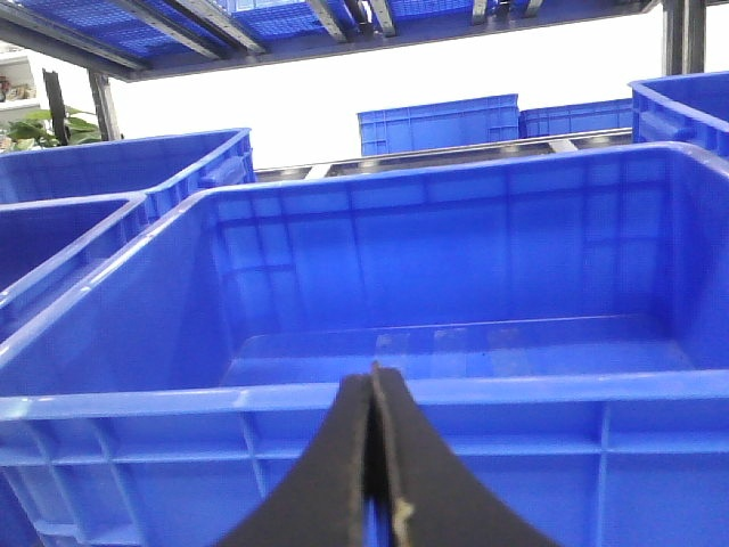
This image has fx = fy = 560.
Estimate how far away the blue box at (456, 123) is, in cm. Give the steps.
True span ~ 41.7 cm
Endpoints: (361, 135), (518, 116)
Span in pixels = sqrt((518 - 361)**2 + (135 - 116)**2) = 158 px
Distance = focal length * true span / span in pixels = 560 * 41.7 / 158 = 147.8 cm
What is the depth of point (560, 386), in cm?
20.7
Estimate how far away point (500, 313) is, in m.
0.536
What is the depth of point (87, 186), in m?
0.903
